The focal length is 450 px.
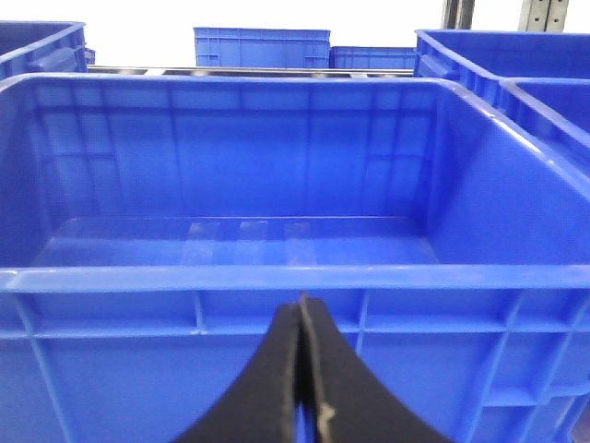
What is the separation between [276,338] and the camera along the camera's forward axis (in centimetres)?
9.3

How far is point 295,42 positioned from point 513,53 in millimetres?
500

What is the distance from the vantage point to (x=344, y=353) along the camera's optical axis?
0.09m

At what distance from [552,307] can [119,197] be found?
0.41 meters

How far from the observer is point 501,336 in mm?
196

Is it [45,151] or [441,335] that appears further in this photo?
[45,151]

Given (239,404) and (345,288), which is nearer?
(239,404)

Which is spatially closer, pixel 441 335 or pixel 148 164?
pixel 441 335

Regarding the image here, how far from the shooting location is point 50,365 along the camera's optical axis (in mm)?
194

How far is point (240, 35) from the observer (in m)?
1.06

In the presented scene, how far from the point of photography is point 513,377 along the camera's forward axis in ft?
0.71

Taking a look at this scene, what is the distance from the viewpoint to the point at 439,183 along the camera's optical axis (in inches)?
17.67

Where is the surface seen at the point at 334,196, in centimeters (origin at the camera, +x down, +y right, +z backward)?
(-1.7, 3.8, -48.9)

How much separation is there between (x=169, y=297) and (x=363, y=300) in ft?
0.25

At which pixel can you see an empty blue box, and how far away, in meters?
[276, 278], 0.173 meters

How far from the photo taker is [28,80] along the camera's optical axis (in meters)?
0.41

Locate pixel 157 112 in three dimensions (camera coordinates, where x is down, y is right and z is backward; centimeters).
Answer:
(-9.5, -13.5, -43.3)

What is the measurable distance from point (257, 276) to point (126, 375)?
8.2 centimetres
